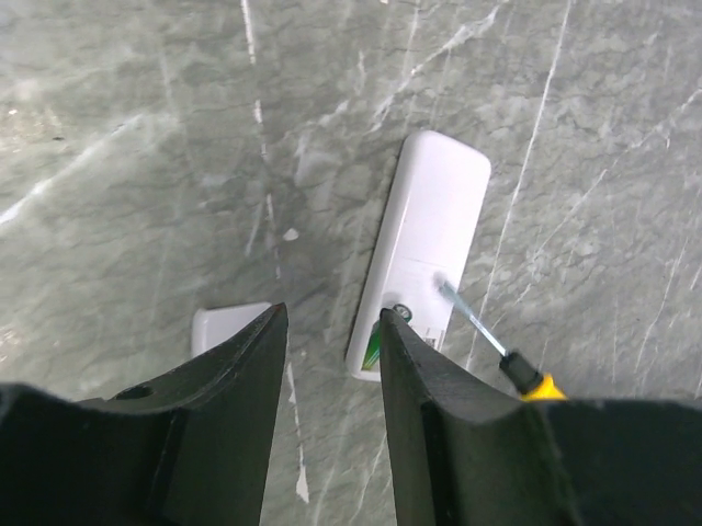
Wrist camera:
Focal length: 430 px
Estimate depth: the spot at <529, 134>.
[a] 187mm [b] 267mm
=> [b]
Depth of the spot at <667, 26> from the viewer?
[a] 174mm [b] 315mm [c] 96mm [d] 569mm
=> [b]
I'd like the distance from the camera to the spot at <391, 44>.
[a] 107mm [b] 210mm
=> [b]
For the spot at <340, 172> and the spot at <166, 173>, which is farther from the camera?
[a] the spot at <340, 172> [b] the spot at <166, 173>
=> [a]
